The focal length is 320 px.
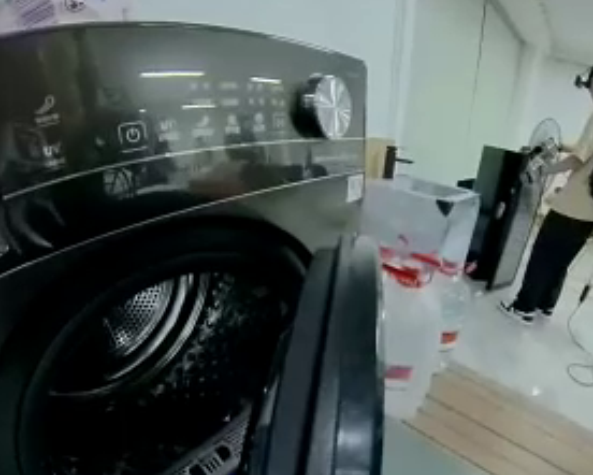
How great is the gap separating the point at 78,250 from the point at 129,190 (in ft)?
0.174

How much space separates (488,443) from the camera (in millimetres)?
812

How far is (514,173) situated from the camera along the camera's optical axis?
2.237m

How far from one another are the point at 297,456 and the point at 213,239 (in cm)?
22.7

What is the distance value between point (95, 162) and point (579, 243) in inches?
100.58

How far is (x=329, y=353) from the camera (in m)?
0.102

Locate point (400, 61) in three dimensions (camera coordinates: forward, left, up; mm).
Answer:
(1759, -537, 992)

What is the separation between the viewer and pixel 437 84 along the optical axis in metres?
2.406

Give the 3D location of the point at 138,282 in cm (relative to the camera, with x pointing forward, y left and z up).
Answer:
(25.3, 12.8, -3.1)

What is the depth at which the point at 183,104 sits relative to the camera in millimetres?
241

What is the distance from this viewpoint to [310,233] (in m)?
0.391

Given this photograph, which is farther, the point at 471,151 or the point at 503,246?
the point at 471,151

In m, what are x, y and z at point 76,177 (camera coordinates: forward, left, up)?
(0.196, 0.138, 0.045)

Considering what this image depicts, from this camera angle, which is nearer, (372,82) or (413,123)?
(372,82)

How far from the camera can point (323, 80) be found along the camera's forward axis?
32.6cm

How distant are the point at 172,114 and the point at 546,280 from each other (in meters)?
2.490

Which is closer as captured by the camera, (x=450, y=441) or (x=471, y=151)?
(x=450, y=441)

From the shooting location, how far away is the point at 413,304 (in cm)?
84.0

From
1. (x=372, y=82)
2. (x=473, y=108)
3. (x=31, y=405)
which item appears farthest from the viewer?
(x=473, y=108)

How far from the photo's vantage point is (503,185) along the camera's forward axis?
2.256 meters

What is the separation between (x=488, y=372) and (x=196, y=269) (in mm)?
1608

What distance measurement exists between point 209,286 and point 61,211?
23.43 inches

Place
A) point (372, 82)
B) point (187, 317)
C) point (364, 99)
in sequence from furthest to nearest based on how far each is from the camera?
point (372, 82) > point (187, 317) > point (364, 99)
